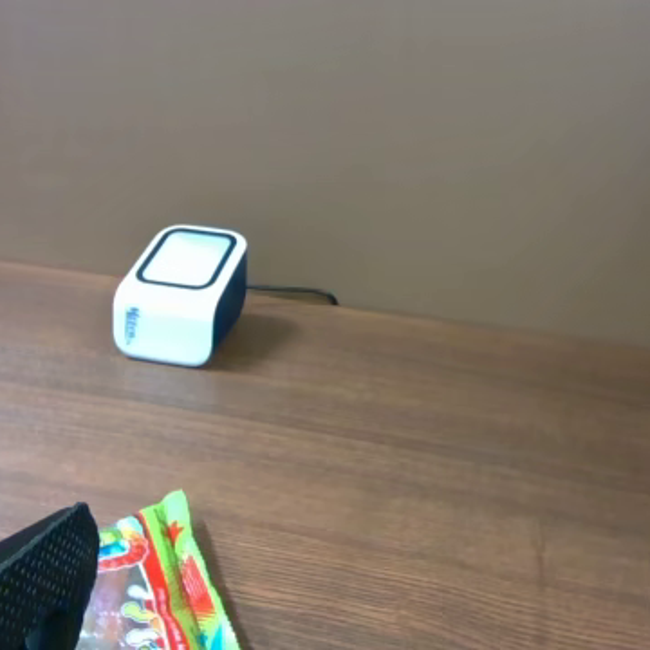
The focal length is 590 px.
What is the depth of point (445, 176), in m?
0.56
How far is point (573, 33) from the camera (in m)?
0.49
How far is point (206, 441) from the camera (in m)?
0.41
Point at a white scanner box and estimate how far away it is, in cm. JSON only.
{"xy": [177, 304], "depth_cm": 48.5}
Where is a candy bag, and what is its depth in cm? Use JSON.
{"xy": [154, 605], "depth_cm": 25.8}
